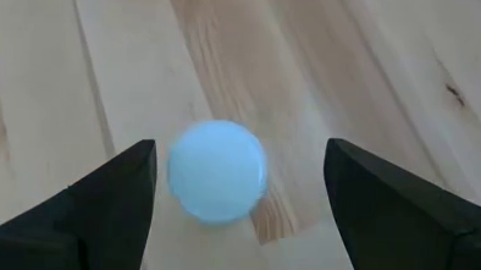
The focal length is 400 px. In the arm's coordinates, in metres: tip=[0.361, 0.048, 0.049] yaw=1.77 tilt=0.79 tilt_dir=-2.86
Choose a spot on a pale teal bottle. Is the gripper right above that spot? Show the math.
Pale teal bottle: at (219, 170)
Where the gripper would land: (243, 155)
Error right in the picture ≈ -0.007 m
Error up in the picture ≈ -0.006 m
Picture right, in the arm's axes = (cos(yaw), sin(yaw)) = (cos(1.77), sin(1.77)) = (-0.198, 0.980)
Picture up, in the arm's axes = (-sin(yaw), cos(yaw)) = (-0.980, -0.198)
Move = error right · picture right + error up · picture up = -0.007 · (-0.198, 0.980) + (-0.006) · (-0.980, -0.198) = (0.007, -0.006) m
New position = tip + move = (0.361, 0.048) + (0.007, -0.006) = (0.368, 0.042) m
Distance to move = √(0.007² + (-0.006)²) = 0.009 m
Lined up (within 0.02 m)? 0.009 < 0.02, so yes
